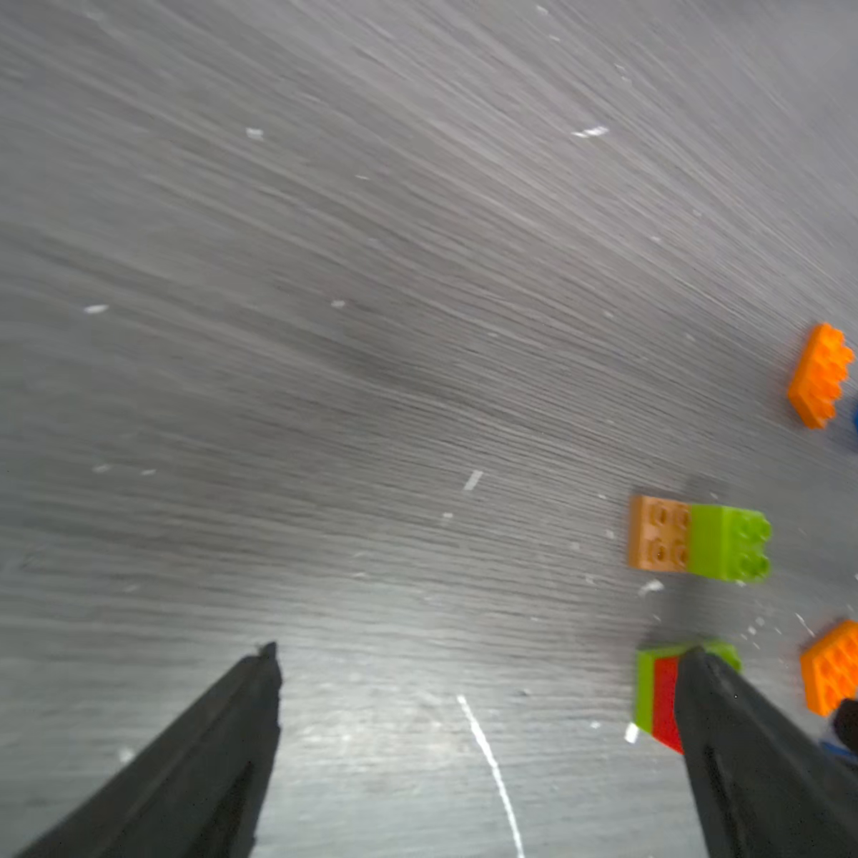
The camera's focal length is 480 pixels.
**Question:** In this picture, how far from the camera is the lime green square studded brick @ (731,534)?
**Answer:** 22.3 centimeters.

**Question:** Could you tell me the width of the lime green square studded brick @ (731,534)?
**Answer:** 3.5 centimeters.

